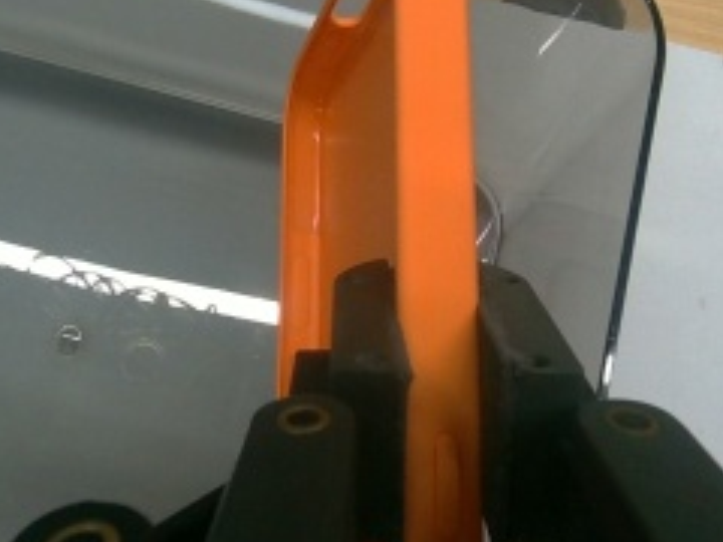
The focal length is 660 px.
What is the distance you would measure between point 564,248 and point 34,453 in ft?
0.535

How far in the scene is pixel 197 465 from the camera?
177mm

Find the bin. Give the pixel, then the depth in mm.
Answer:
(31, 254), 191 mm

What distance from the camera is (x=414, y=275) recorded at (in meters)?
0.090

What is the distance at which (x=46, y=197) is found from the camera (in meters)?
0.196

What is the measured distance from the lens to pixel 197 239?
0.195 m

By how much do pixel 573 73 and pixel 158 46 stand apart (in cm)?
13.6

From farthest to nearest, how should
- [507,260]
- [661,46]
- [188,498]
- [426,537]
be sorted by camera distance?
[507,260] > [188,498] > [661,46] > [426,537]

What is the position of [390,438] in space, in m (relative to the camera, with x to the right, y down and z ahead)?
(0.003, 0.020, 0.078)

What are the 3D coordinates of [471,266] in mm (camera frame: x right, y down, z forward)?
(15, -1, 91)

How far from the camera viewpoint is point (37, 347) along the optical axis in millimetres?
184

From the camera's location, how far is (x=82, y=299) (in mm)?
188

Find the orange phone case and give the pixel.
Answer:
(393, 164)

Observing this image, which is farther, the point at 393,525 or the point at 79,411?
the point at 79,411

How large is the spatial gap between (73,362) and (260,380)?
53mm

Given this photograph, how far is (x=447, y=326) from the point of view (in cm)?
8.9

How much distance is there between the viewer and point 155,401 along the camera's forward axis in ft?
0.595

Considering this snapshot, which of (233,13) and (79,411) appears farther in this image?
(233,13)
